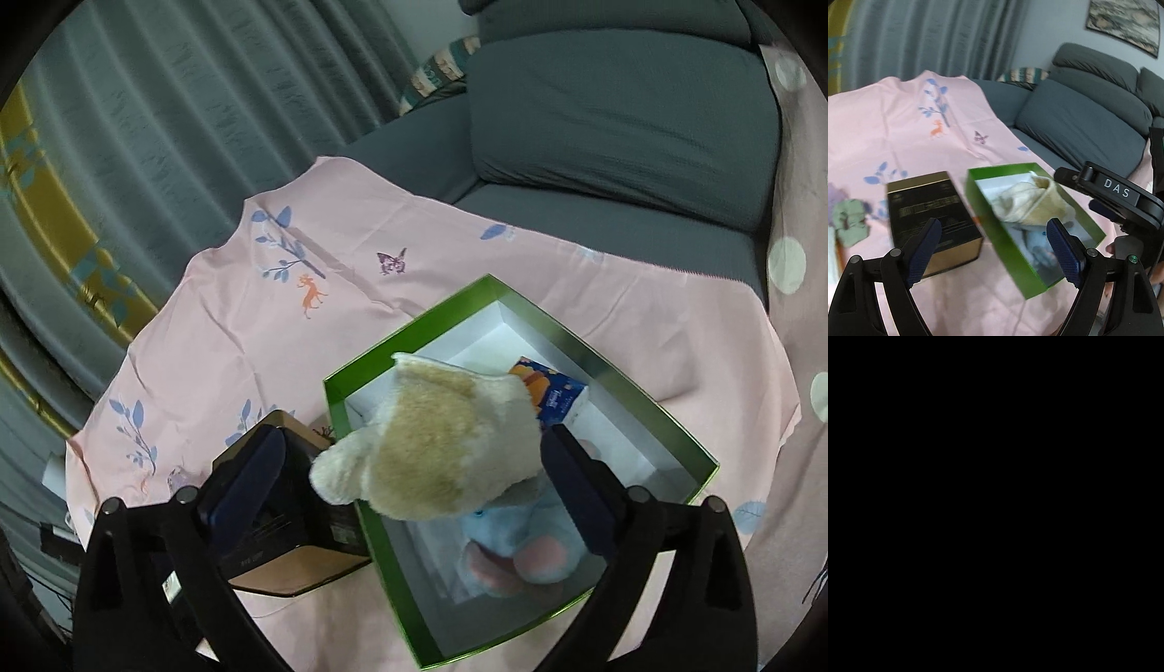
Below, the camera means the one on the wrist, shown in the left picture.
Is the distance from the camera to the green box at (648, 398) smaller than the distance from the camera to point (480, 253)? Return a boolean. true
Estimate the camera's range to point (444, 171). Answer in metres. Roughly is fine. approx. 0.67 m
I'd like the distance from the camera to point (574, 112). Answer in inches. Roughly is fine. approx. 15 in
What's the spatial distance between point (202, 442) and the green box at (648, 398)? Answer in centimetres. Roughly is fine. approx. 65 cm
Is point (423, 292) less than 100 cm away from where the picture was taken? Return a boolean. true
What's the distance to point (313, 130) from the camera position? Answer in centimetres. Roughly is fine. approx. 89 cm
